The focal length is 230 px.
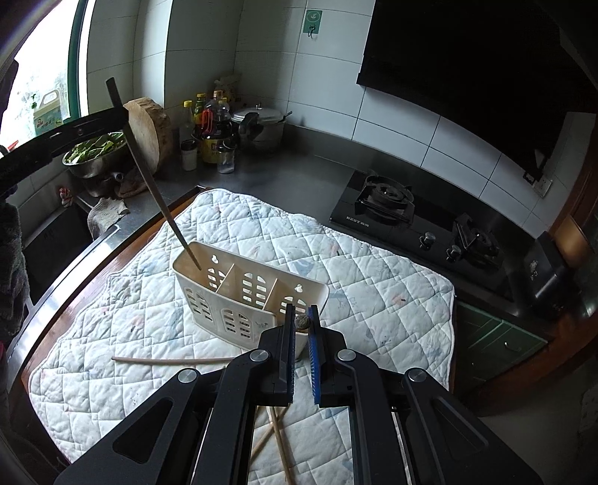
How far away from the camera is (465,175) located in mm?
777

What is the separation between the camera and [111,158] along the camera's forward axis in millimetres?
522

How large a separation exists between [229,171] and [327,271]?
1.768 feet

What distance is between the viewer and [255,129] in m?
0.765

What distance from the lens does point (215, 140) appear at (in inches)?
27.90

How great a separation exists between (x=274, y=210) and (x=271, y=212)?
13 millimetres

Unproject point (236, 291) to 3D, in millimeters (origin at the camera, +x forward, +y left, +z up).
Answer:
(328, 91, -55)

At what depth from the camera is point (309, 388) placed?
31.2cm

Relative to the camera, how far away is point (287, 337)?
0.301ft

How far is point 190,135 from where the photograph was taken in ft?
2.381

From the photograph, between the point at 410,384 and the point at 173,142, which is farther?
the point at 173,142

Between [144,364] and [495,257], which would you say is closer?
[144,364]

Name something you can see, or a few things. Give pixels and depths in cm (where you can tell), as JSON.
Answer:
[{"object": "pot", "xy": [261, 123], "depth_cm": 78.1}, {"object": "cream plastic utensil caddy", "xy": [239, 295]}, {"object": "wooden chopping block", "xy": [149, 127], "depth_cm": 52.6}, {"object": "white quilted mat", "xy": [373, 284], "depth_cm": 48.3}, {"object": "gas hob", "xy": [418, 220], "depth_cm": 76.0}]

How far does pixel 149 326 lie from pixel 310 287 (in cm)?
29.1

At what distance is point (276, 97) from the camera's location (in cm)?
89.3

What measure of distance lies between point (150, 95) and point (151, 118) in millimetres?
291

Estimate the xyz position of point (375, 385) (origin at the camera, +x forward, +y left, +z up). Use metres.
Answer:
(0.064, -0.025, -0.043)
